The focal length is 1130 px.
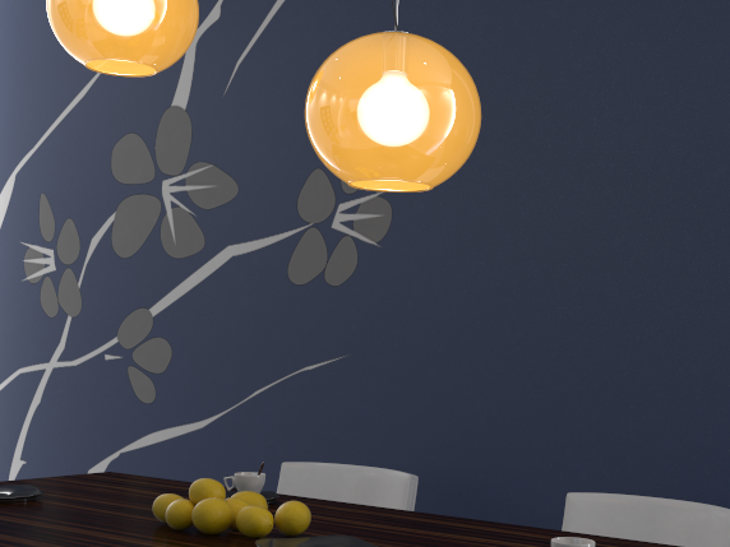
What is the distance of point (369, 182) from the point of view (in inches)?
94.9

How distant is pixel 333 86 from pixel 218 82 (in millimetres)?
2663

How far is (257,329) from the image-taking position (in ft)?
14.9

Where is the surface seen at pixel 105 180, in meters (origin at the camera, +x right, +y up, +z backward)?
(-1.15, 0.41, -5.14)

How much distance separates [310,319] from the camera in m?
4.37

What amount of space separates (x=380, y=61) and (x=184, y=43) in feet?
2.65

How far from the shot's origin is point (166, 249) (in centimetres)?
488

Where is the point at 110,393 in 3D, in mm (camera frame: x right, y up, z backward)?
(-1110, -526, -5020)

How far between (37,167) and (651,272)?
10.2 ft

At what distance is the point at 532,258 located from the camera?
3.81 m

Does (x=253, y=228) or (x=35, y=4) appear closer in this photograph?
(x=253, y=228)

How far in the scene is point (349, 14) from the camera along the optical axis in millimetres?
4373

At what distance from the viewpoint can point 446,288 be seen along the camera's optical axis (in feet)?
13.2

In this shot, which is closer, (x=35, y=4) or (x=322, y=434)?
(x=322, y=434)

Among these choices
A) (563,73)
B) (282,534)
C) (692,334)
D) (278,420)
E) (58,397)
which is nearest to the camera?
(282,534)

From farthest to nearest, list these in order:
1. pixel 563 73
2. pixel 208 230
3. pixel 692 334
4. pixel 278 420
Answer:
pixel 208 230 > pixel 278 420 > pixel 563 73 > pixel 692 334

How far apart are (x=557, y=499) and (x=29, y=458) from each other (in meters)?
2.72

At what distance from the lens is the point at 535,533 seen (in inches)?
101

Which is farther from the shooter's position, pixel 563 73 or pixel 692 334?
pixel 563 73

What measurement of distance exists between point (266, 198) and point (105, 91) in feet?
3.65

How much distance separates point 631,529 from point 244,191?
2.22 metres

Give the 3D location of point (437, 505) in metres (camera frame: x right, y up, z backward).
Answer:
(0.25, -0.82, -3.97)

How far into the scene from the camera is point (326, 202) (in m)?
4.37
